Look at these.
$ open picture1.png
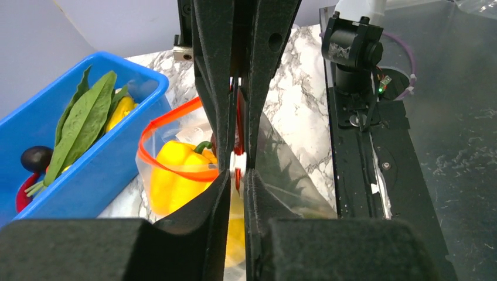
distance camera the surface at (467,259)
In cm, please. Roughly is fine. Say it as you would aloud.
Thirty centimetres
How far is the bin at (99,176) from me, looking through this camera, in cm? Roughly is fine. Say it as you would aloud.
Forty-three centimetres
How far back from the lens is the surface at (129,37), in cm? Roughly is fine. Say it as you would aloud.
Eighty-one centimetres
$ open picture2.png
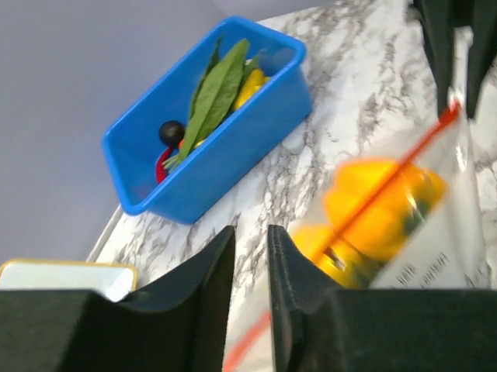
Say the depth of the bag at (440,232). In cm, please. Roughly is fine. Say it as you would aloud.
Eighteen centimetres
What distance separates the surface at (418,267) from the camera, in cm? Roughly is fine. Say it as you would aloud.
Seventeen centimetres
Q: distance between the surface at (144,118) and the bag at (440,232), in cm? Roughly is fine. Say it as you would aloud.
Sixty-eight centimetres
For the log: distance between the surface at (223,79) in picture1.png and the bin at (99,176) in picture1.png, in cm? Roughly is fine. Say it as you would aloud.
Thirty-nine centimetres
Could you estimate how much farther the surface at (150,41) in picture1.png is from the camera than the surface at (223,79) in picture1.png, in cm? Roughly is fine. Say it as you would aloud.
Sixty-seven centimetres
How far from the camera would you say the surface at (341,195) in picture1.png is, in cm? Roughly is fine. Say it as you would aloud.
Thirty-nine centimetres
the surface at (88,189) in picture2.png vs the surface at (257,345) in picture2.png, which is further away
The surface at (88,189) in picture2.png
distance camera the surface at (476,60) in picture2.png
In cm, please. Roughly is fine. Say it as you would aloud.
Twenty centimetres
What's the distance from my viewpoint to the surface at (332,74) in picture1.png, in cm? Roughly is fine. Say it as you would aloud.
Fifty-three centimetres
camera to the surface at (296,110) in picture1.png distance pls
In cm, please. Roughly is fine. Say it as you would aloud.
Fifty-one centimetres
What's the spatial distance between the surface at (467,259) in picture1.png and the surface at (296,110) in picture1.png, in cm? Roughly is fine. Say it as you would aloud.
Thirty-three centimetres
